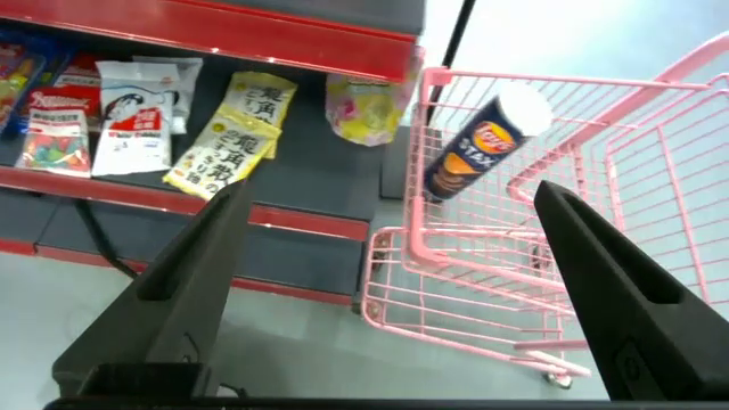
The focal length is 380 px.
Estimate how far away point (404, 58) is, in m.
0.308
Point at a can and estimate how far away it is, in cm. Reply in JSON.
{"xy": [515, 117], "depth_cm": 42.0}
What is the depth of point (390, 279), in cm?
110.8
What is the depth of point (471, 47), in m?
1.686
